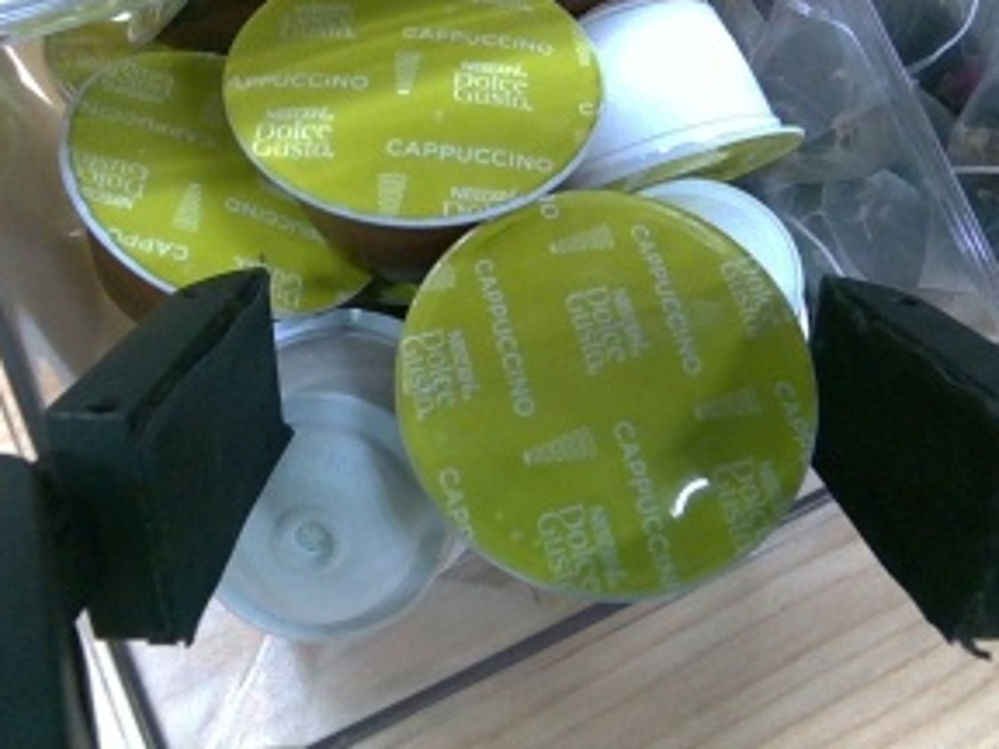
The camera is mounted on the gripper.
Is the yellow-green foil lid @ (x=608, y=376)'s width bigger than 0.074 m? No.
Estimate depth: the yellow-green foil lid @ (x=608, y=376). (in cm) I'd say 9.4 cm.
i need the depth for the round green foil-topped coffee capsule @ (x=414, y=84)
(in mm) Depth: 104 mm.
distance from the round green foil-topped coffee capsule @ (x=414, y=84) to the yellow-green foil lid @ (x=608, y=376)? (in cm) Approximately 4.8 cm.
